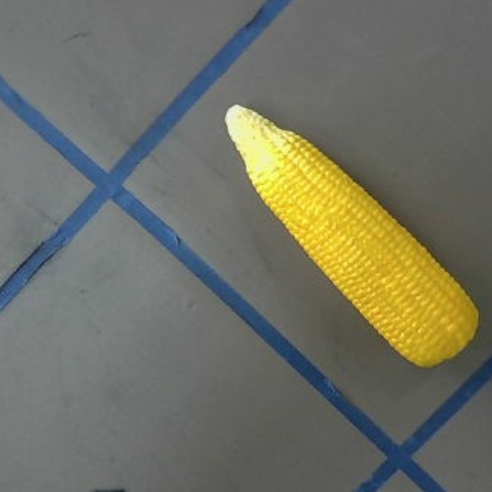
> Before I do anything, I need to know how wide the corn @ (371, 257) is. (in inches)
1.8 in
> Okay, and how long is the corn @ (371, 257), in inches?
7.1 in
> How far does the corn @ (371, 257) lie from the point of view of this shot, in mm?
373 mm
